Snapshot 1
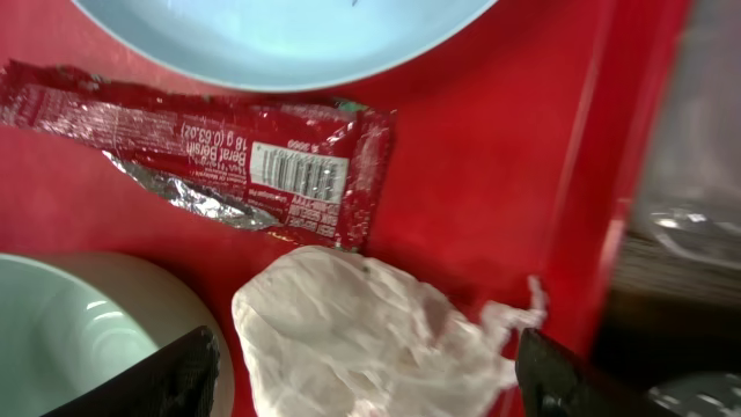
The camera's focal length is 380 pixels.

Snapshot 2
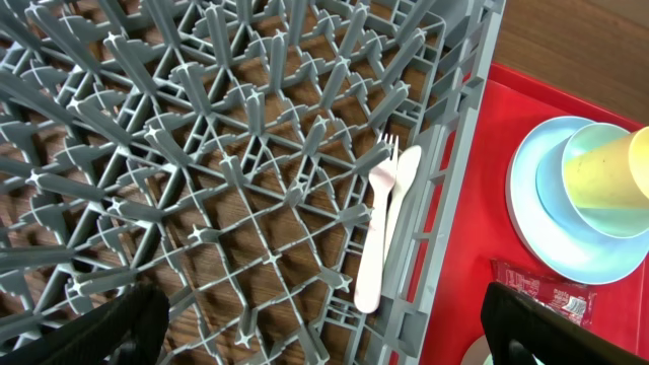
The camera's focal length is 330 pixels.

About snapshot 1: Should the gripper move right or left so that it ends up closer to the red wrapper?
left
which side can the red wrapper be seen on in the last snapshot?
right
